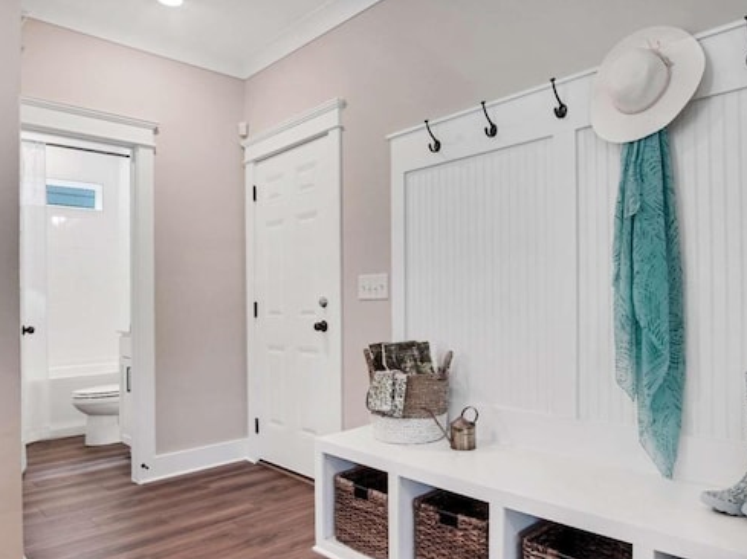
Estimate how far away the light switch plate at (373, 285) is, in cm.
273.8
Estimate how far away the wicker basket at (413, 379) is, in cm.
217.0
